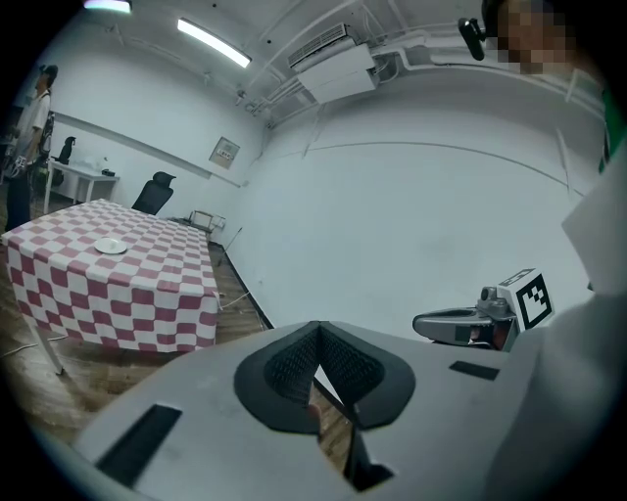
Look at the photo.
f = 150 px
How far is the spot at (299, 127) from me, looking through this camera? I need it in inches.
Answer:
Roughly 82.8 in.
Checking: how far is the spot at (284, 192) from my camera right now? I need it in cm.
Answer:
Roughly 183.7 cm.
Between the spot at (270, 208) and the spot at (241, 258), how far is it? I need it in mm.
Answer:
Roughly 927 mm.
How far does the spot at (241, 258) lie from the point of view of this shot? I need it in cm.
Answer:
Roughly 218.0 cm.
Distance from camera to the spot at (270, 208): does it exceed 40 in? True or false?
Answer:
True.
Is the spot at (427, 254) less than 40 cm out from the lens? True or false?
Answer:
False.
